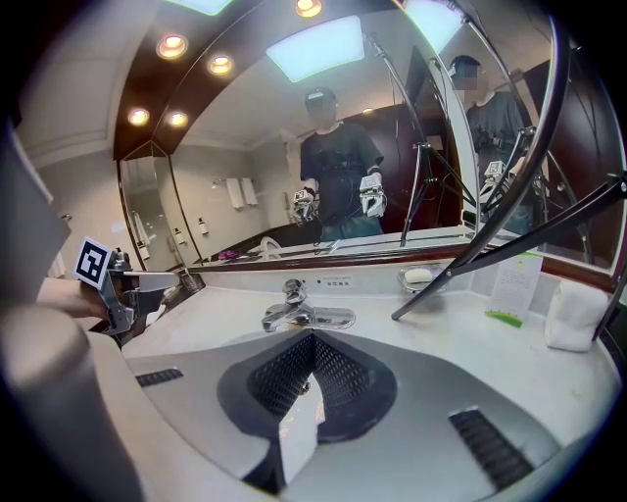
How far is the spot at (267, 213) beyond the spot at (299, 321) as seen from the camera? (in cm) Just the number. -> 172.8
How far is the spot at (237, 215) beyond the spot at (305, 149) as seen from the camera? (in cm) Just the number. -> 82.4
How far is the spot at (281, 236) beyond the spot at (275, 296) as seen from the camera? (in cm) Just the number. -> 162.2
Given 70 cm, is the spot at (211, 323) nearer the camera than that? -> Yes
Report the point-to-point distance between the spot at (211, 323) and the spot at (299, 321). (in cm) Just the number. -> 34.9
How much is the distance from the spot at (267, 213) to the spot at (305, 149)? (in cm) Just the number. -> 141.8
